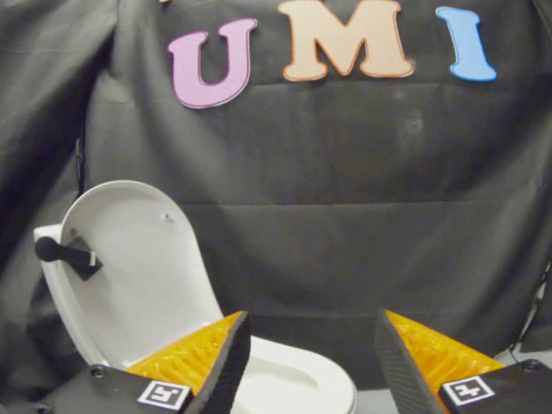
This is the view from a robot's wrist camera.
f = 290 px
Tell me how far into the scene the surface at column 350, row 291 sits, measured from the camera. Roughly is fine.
73 cm.
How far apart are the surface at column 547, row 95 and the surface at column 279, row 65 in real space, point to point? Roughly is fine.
79 cm.
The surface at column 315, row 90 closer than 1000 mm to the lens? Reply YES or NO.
YES.
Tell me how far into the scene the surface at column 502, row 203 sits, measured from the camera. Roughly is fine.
60 cm.
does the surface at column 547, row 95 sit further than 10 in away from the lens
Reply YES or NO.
YES.
